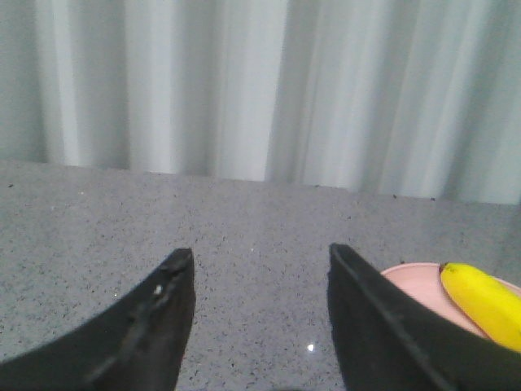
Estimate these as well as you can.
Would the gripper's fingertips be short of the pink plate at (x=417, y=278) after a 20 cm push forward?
yes
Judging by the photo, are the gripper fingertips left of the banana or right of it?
left
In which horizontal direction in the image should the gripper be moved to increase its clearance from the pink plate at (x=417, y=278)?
left
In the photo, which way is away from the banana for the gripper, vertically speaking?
up
